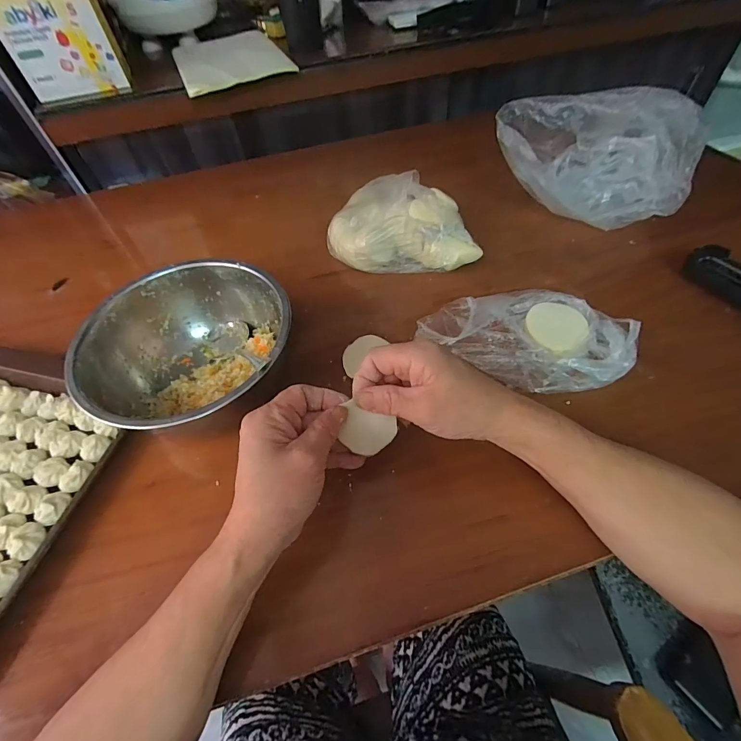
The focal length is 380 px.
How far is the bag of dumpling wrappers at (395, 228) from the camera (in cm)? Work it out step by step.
Opposite edges: (327, 246), (471, 236)
Actual span ≈ 17.6 cm
Span in the image = √((471 − 327)² + (246 − 236)²) = 144 px
Depth = focal length × actual span ÷ span in the image = 380 × 17.6 ÷ 144 = 46.4 cm
